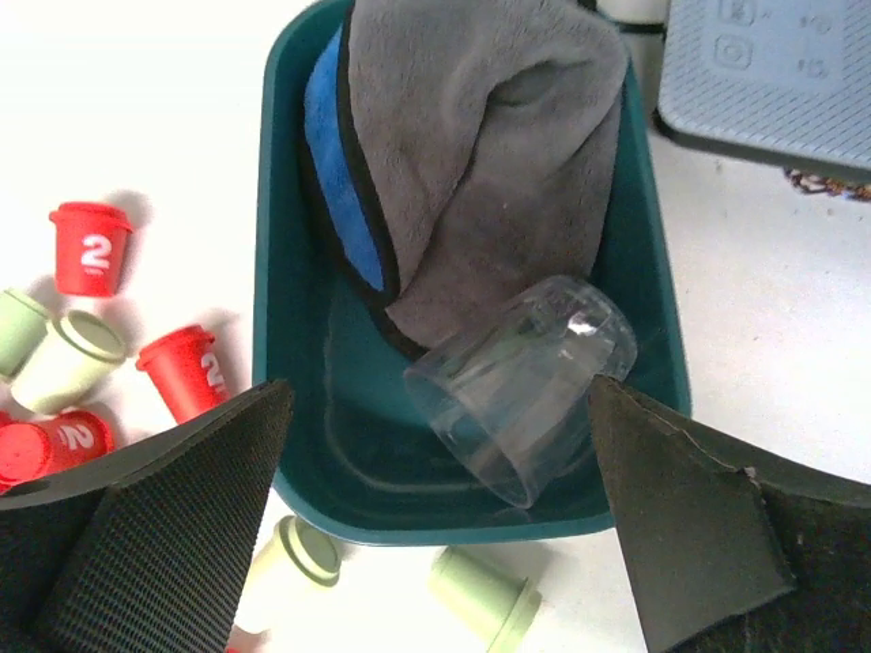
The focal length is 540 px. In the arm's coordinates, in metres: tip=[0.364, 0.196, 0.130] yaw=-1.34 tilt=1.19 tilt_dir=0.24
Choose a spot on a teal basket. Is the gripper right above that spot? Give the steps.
Teal basket: at (368, 475)
Spot straight below the gripper: (434, 437)
Offset right in the picture ≈ -0.032 m
Offset up in the picture ≈ -0.017 m
Picture right, in the arm's axes = (cos(yaw), sin(yaw)) = (cos(-1.34), sin(-1.34)) = (0.229, -0.973)
Picture up, in the arm's axes = (-sin(yaw), cos(yaw)) = (0.973, 0.229)
Move = offset right × picture right + offset up × picture up = -0.032 × (0.229, -0.973) + (-0.017) × (0.973, 0.229) = (-0.024, 0.027) m
Goal = tip + move = (0.364, 0.196) + (-0.024, 0.027) = (0.340, 0.223) m
Distance to move = √((-0.024)² + 0.027²) = 0.036 m
Lined up (within 0.02 m)? 0.036 ≥ 0.02, so no
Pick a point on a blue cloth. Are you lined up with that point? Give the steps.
Blue cloth: at (321, 102)
Spot straight below the gripper: (434, 437)
Offset right in the picture ≈ -0.048 m
Offset up in the picture ≈ 0.144 m
Picture right, in the arm's axes = (cos(yaw), sin(yaw)) = (cos(-1.34), sin(-1.34)) = (0.229, -0.973)
Picture up, in the arm's axes = (-sin(yaw), cos(yaw)) = (0.973, 0.229)
Move = offset right × picture right + offset up × picture up = -0.048 × (0.229, -0.973) + 0.144 × (0.973, 0.229) = (0.129, 0.080) m
Goal = tip + move = (0.364, 0.196) + (0.129, 0.080) = (0.493, 0.276) m
Distance to move = √(0.129² + 0.080²) = 0.152 m
Lined up (within 0.02 m)? 0.152 ≥ 0.02, so no
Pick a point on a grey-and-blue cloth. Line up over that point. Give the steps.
Grey-and-blue cloth: at (464, 119)
Spot straight below the gripper: (434, 437)
Offset right in the picture ≈ 0.016 m
Offset up in the picture ≈ 0.129 m
Picture right, in the arm's axes = (cos(yaw), sin(yaw)) = (cos(-1.34), sin(-1.34)) = (0.229, -0.973)
Picture up, in the arm's axes = (-sin(yaw), cos(yaw)) = (0.973, 0.229)
Move = offset right × picture right + offset up × picture up = 0.016 × (0.229, -0.973) + 0.129 × (0.973, 0.229) = (0.129, 0.014) m
Goal = tip + move = (0.364, 0.196) + (0.129, 0.014) = (0.493, 0.210) m
Distance to move = √(0.129² + 0.014²) = 0.130 m
Already lined up (within 0.02 m)? 0.130 ≥ 0.02, so no
